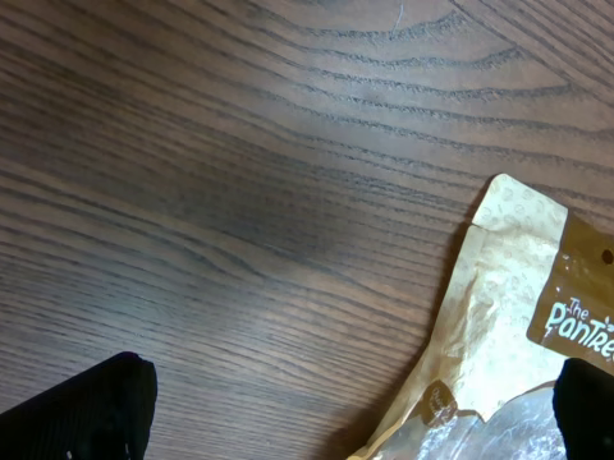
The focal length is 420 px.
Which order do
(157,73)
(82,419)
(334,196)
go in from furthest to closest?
(334,196), (157,73), (82,419)

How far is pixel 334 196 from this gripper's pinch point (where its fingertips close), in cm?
10.0

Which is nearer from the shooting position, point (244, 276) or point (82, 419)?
point (82, 419)

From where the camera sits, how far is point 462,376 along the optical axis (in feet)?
0.611

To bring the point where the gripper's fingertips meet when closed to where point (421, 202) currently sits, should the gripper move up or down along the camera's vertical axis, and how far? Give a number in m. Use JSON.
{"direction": "up", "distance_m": 0.047}

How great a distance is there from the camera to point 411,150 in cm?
17.8

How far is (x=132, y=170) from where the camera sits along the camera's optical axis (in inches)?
6.69

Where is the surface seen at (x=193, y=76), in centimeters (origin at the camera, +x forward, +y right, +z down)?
(16.0, -4.2, -5.8)

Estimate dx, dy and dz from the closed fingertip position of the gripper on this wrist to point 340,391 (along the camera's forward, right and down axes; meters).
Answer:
(0.125, 0.010, 0.052)

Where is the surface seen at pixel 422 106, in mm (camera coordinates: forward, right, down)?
(172, 49, -52)

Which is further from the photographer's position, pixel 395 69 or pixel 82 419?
pixel 395 69

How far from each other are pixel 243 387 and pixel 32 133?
14.3cm

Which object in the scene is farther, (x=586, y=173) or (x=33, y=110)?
(x=586, y=173)

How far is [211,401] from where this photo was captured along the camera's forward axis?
213mm

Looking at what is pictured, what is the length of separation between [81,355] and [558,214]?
0.757 feet

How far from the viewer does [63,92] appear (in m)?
0.158

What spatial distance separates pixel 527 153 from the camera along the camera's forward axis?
0.184 metres

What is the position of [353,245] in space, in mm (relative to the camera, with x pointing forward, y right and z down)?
(191, 22, 7)

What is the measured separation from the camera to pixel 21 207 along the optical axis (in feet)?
0.560

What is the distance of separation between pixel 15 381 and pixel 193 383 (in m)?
0.075

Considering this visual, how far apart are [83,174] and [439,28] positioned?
15.1cm

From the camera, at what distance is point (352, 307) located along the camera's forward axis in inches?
7.97

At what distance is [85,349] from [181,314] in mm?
45

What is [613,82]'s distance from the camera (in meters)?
0.176

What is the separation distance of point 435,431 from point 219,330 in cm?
11.5

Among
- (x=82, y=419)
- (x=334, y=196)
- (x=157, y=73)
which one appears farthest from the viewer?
(x=334, y=196)

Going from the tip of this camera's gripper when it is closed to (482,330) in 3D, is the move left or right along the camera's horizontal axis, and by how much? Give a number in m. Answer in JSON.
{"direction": "right", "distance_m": 0.072}
